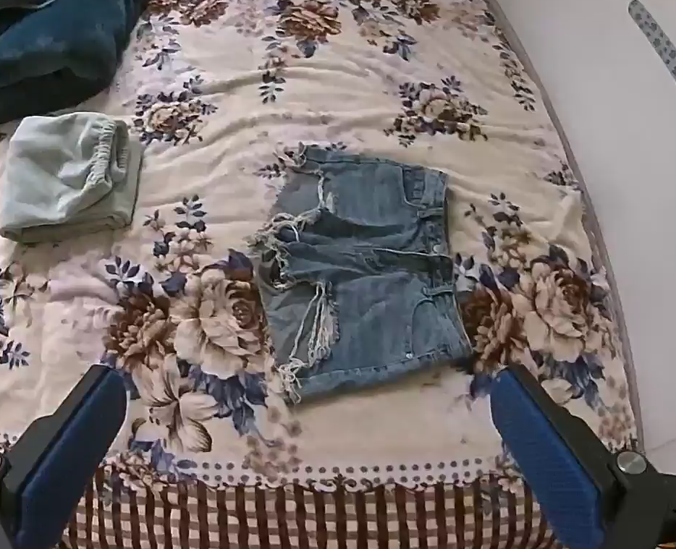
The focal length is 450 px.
* **floral blanket (x, y):** (x=232, y=94)
* **range to point (x=486, y=58):** 117 centimetres.
* **estimated depth of point (x=613, y=157):** 94 centimetres.
